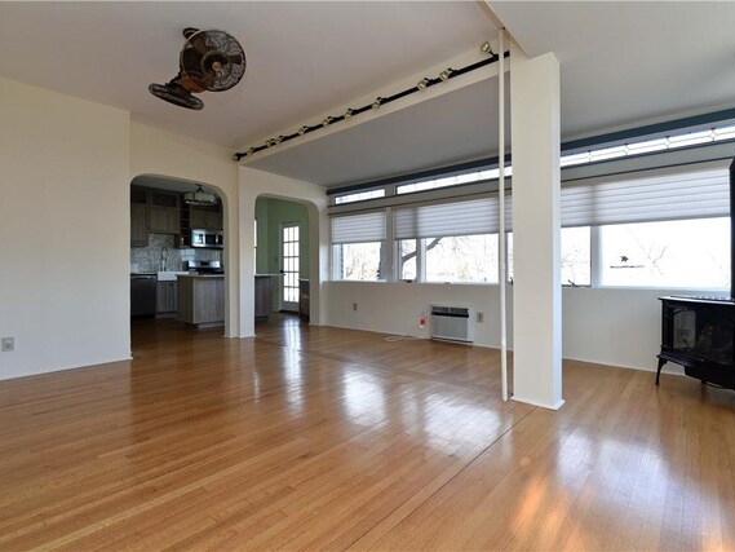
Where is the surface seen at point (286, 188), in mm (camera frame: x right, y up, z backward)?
(-1371, 1487, -6232)

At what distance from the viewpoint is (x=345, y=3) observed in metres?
2.43

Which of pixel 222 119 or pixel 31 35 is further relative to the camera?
pixel 222 119

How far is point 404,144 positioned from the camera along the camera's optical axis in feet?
14.9

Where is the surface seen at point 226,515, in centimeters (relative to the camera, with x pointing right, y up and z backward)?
(-58, -99, -153)

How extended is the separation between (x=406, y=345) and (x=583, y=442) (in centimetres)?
295

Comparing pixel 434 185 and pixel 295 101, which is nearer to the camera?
pixel 295 101

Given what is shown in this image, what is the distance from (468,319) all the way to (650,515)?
11.6ft

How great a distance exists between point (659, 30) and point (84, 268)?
5409 mm

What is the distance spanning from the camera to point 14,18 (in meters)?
2.63

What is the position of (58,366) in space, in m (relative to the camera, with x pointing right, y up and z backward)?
(-3.16, -0.93, -3.80)

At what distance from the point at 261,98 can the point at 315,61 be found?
3.14 feet

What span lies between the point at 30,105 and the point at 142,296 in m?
4.66

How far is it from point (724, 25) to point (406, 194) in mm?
3877

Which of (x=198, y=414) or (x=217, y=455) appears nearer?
(x=217, y=455)

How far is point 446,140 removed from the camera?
4420mm

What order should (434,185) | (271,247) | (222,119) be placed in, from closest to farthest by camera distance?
1. (222,119)
2. (434,185)
3. (271,247)

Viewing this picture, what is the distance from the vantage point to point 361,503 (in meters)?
1.61

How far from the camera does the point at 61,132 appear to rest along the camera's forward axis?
3.81 m

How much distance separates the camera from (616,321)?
390cm

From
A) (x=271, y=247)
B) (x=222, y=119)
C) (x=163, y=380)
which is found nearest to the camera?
(x=163, y=380)

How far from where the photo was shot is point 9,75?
344 centimetres

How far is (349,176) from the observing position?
6.14 metres
